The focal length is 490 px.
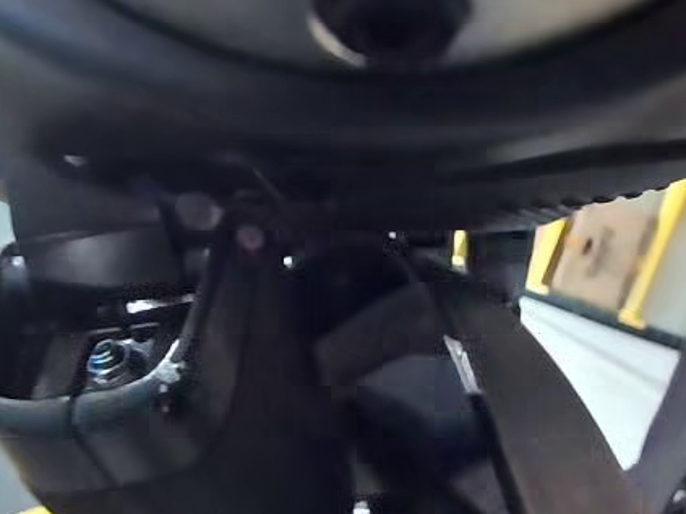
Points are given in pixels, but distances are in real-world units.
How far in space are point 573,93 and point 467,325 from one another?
1.40 inches

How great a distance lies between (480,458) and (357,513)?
0.078 ft

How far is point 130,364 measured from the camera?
0.06 metres

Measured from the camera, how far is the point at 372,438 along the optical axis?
74 millimetres

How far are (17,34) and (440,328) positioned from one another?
6.1 centimetres

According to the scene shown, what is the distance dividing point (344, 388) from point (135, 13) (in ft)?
0.18

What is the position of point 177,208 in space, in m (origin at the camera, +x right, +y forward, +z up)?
(-0.022, 0.067, 0.006)

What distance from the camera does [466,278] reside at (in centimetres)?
8.5

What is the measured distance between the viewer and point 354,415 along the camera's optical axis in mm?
75

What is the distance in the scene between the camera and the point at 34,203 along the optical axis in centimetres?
6.7

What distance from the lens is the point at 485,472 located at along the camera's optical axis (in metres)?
0.06

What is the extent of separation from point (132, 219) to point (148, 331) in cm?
1.5

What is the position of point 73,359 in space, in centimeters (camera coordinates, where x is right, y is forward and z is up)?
(-3.6, 6.5, -1.4)

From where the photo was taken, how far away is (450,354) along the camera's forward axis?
7.2 cm

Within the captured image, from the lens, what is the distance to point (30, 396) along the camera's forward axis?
62mm

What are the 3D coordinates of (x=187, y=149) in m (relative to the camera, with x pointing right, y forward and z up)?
(-0.018, 0.058, 0.012)

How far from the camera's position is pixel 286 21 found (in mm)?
48

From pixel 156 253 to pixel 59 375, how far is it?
2.0 cm
